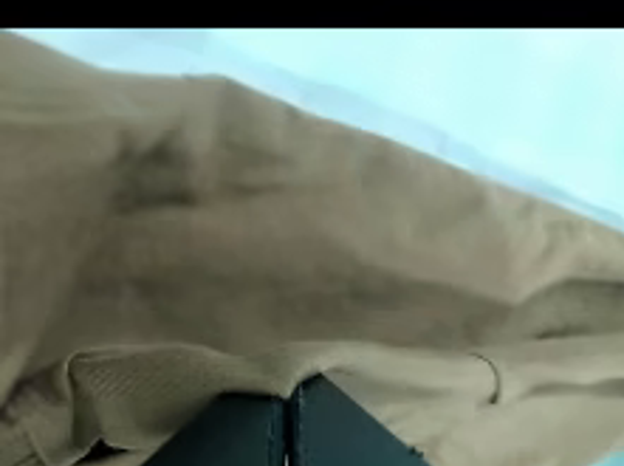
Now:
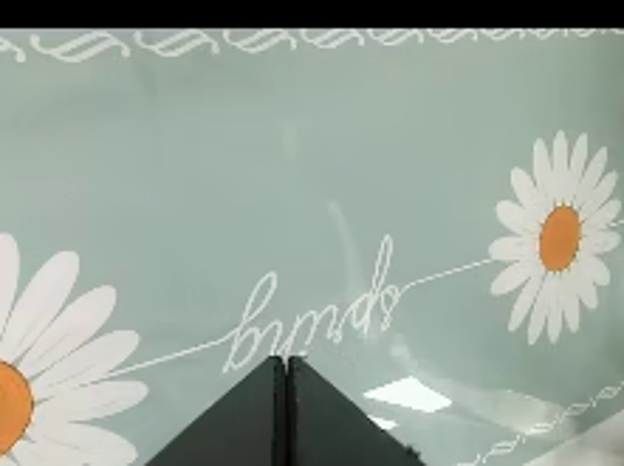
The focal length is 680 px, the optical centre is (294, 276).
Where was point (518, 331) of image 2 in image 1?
out of view
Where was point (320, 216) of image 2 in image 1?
out of view
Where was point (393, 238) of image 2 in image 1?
out of view
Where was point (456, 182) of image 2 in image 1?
out of view
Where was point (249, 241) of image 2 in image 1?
out of view
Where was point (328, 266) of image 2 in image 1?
out of view
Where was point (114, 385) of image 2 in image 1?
out of view
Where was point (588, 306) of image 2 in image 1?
out of view
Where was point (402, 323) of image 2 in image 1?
out of view
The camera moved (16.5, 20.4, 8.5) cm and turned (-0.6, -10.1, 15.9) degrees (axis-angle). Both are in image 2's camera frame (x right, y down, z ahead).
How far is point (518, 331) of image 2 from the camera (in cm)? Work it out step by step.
In image 1: out of view, so can't triangulate
Depth by eye ≈ 37.8 cm
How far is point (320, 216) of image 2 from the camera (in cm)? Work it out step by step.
In image 1: out of view, so can't triangulate
Depth by eye ≈ 29.2 cm
